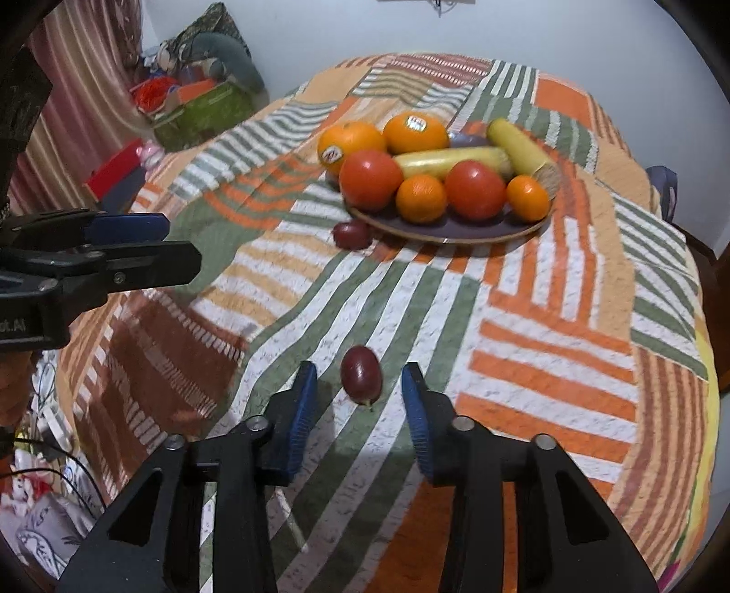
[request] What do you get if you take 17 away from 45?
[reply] Taking 17 away from 45 leaves 28.
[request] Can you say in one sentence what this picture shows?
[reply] My open gripper is over a table with a striped patchwork cloth, with a small dark red oval object between the fingers and a plate of fruit-like items further back.
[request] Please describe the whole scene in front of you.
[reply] A table is covered with a patchwork cloth of striped patches in green, orange, brown and white. Towards the back is a dark plate piled with round orange and red items and some long yellowish-green ones, and two small dark red objects lie on the cloth. Behind the table there is a pale wall, with a striped curtain and some clutter off to the left.
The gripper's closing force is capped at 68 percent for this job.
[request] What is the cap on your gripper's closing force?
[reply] 68 percent
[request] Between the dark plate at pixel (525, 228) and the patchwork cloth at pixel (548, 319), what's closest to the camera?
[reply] the patchwork cloth
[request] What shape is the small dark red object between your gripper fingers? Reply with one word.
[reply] Oval
